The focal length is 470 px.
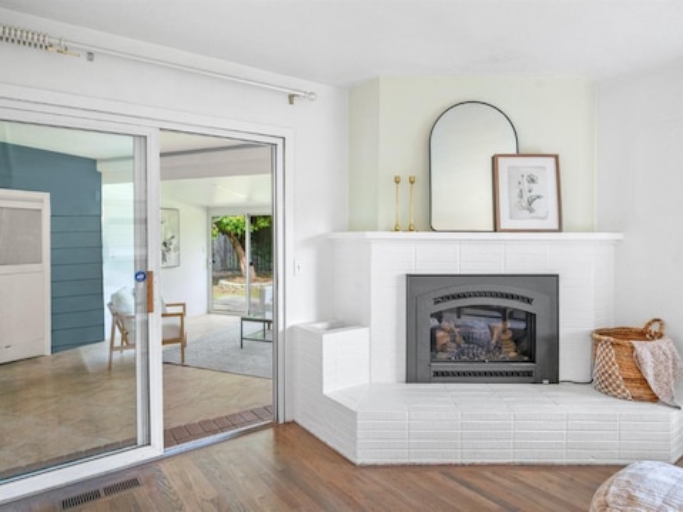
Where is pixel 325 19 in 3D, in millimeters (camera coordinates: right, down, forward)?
(-77, -1150, 2278)

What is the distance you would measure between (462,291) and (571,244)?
30.3 inches

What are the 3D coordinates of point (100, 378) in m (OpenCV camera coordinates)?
(-1.32, 0.67, 2.55)

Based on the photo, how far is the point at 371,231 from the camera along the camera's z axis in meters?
3.07

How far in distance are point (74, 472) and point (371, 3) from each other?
8.97ft

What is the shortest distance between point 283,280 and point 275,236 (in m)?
0.30

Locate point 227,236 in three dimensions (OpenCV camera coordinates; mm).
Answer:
(-1911, -334, 7818)

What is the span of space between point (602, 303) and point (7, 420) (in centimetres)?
351

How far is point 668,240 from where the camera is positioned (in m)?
2.89

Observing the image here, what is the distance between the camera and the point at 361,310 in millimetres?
3112

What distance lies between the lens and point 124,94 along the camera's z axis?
97.2 inches

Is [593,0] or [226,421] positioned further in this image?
[226,421]

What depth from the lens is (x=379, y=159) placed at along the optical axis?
10.3 ft

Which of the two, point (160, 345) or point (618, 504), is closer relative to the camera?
point (618, 504)

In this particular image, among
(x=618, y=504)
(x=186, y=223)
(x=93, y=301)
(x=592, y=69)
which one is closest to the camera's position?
(x=618, y=504)

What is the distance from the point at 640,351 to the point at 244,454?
2315 millimetres

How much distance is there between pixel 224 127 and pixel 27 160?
40.9 inches

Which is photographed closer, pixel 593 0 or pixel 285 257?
pixel 593 0

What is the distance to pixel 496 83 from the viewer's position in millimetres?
3097

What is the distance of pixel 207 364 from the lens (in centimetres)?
474

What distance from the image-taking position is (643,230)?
299 centimetres

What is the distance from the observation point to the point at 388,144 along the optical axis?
312 cm

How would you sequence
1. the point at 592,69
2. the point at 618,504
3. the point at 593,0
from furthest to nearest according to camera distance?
the point at 592,69, the point at 593,0, the point at 618,504
